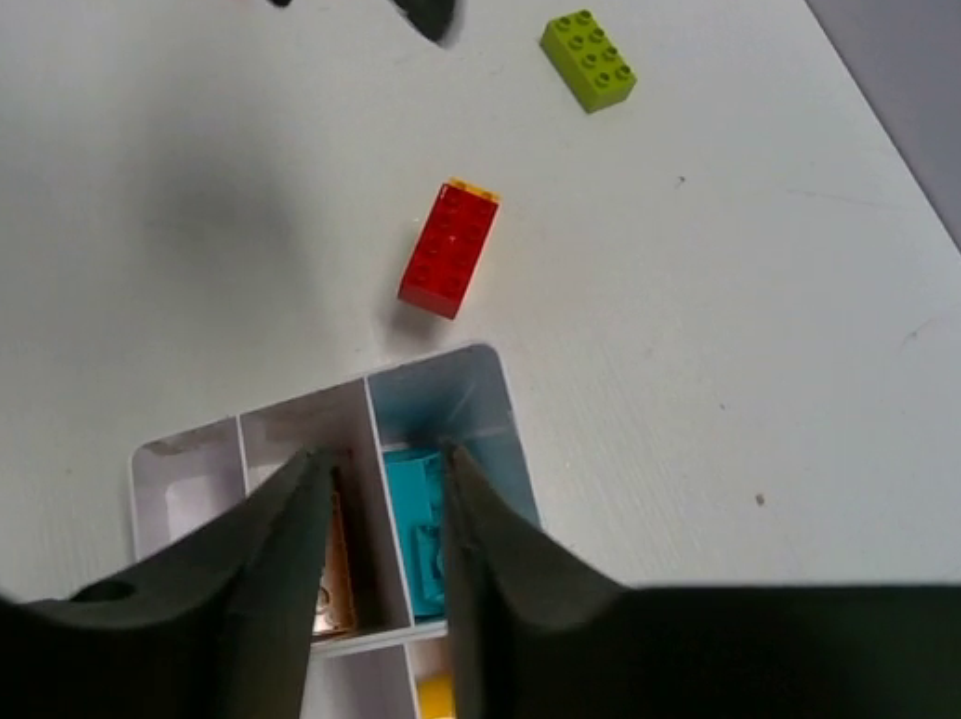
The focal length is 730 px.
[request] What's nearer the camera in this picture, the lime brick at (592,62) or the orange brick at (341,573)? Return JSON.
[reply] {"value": "orange brick"}
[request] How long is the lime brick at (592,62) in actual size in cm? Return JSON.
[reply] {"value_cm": 6.9}
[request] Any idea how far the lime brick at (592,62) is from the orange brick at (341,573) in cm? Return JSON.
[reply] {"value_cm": 35.4}
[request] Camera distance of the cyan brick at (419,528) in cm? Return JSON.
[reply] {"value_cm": 28.9}
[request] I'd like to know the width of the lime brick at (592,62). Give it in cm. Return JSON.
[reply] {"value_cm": 3.8}
